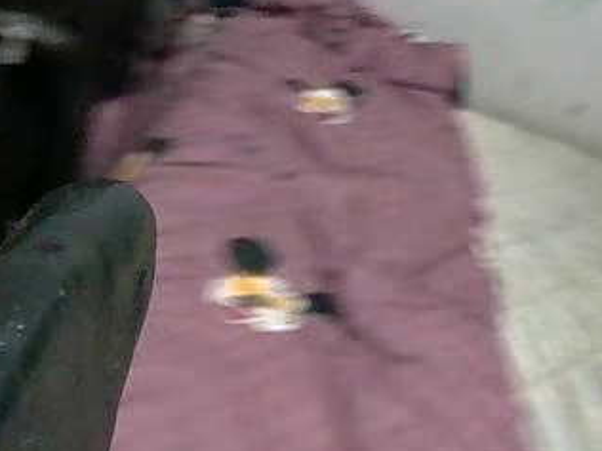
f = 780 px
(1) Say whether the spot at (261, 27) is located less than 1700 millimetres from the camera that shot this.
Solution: yes
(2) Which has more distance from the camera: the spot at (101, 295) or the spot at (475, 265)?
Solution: the spot at (475, 265)
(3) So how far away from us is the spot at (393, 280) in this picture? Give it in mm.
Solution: around 784 millimetres
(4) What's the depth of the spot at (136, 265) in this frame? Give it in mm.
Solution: around 96 millimetres
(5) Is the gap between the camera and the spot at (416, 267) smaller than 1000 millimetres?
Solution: yes
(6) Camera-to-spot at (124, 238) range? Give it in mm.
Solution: around 91 millimetres
